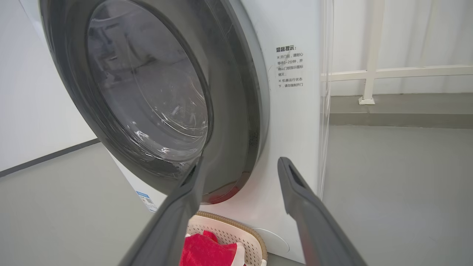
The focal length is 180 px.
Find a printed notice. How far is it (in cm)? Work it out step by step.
Pixel: (289, 56)
Edge pixels: (289, 45), (289, 87)
Size in the image = 87 - 45 = 42 px
Physical size: about 4.7 cm
Distance = focal length * physical size / size in the image = 180 * 4.7 / 42 = 20.1 cm
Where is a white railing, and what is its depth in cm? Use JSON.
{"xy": [373, 73], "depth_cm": 87.9}
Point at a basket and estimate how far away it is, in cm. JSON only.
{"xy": [232, 232], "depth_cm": 44.8}
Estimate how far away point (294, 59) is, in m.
0.208
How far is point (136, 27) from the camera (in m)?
0.286
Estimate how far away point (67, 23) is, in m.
0.311
